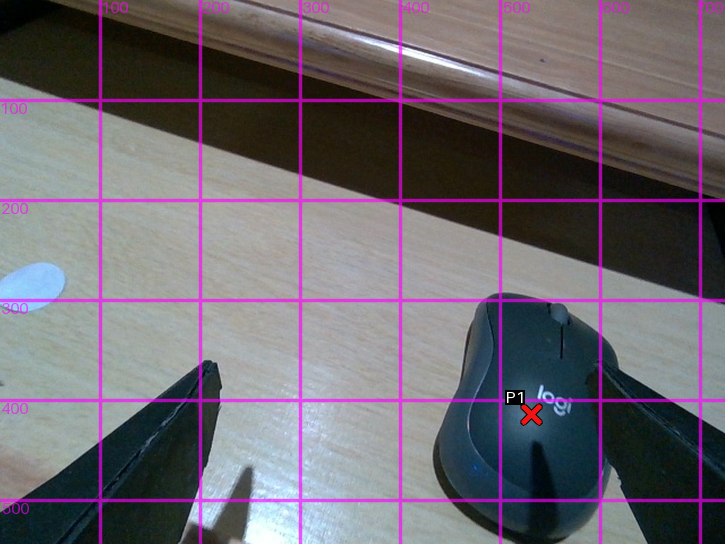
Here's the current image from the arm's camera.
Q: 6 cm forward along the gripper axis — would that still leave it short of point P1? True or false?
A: false
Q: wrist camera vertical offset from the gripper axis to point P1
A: 4.0 cm down
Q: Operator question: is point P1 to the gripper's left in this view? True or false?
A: false
